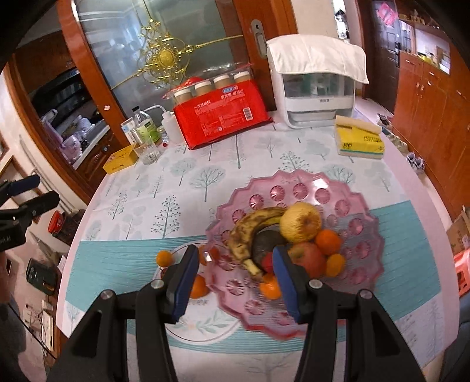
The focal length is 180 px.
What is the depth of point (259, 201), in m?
0.331
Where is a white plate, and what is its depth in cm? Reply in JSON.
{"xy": [206, 329], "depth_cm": 24.5}
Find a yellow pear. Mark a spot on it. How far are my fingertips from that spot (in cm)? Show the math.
Where the fingertips would meet: at (237, 251), depth: about 12.9 cm
Yellow pear: at (300, 222), depth: about 25.7 cm
Forward = object depth - fingertip depth = 25.7 - 12.9 = 12.8 cm
Right of the fingertips: about 9.6 cm
Down from the fingertips: about -0.6 cm
Straight-line distance = sqrt(forward^2 + right^2 + down^2) = sqrt(12.8^2 + 9.6^2 + (-0.6)^2) = 16.0 cm
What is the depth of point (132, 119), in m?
0.666
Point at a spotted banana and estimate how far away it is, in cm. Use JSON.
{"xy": [250, 226], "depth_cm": 28.2}
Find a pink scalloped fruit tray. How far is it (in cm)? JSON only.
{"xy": [362, 204], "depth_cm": 24.4}
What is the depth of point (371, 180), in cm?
34.0
